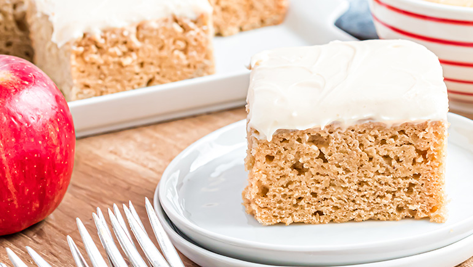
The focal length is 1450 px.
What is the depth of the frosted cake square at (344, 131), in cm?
59.4
